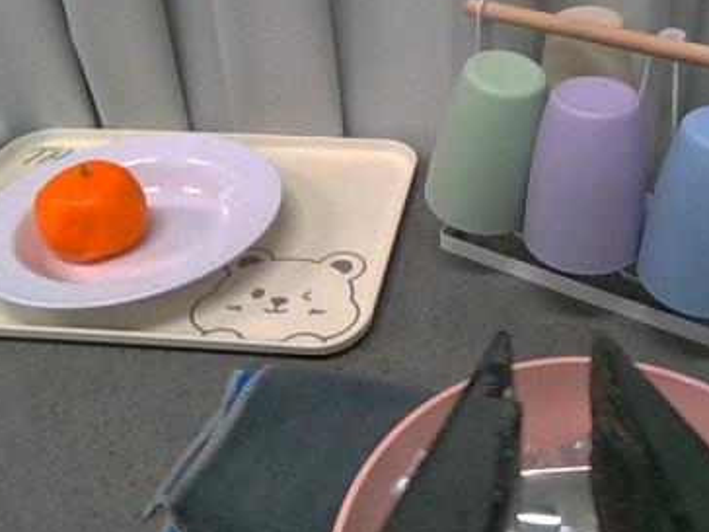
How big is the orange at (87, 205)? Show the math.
Physical size ≈ 7.4 cm
Endpoints: (72, 166), (109, 258)
Apparent size = √((109 − 72)² + (258 − 166)²) = 99 px
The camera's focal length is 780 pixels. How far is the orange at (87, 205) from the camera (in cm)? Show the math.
Depth = focal length × physical size / apparent size = 780 × 7.4 / 99 = 58.3 cm
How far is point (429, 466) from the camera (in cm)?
7.4
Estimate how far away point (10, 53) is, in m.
0.706
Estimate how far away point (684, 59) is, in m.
0.494
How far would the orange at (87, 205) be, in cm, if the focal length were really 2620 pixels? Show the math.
Depth = focal length × physical size / apparent size = 2620 × 7.4 / 99 = 195.8 cm
